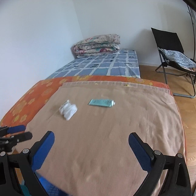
How far does the camera sit from the flat teal tube located at (101, 103)? Use cm.
38.5cm

How far does the camera sit from the point at (157, 46)? Use cm.
102.9cm

How far does the camera sit from the point at (46, 102)? Use cm.
50.4cm

How far does the camera sit from the point at (147, 79)? Use cm.
117.1cm

How far does the camera sit from the point at (68, 92)? Use cm.
51.0cm

How far does the camera sit from the point at (125, 115)? Use cm.
32.6cm

depth check: the point at (111, 61) beyond the point at (80, 44)?
no

